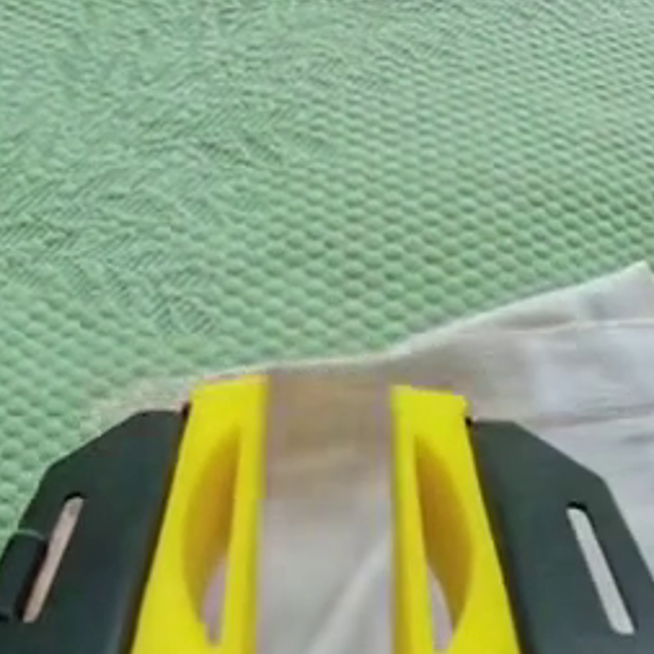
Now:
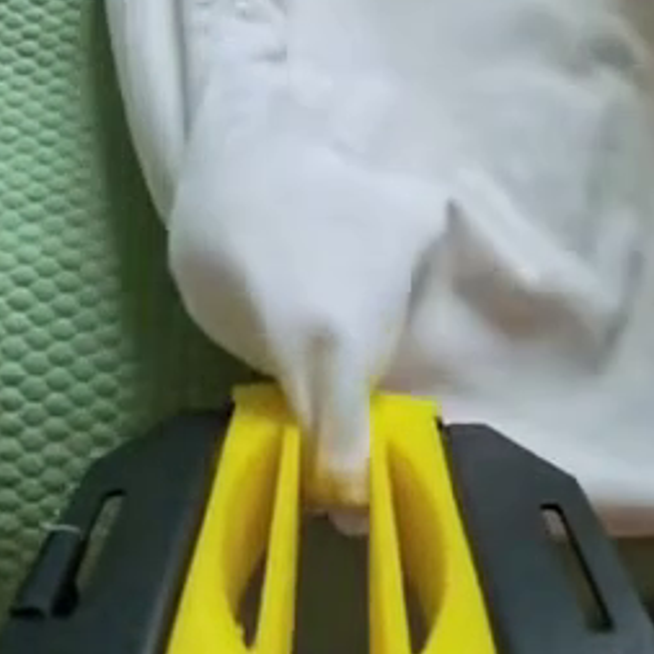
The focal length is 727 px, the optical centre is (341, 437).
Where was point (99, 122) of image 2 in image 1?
out of view
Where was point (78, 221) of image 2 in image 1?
out of view
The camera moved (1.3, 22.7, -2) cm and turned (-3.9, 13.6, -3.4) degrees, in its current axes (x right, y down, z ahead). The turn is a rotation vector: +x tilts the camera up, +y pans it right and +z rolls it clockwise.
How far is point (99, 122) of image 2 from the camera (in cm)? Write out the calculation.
Match in image 1: out of view, so can't triangulate
Estimated depth ~ 20.8 cm
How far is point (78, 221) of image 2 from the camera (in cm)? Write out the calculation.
Match in image 1: out of view, so can't triangulate
Estimated depth ~ 19.9 cm
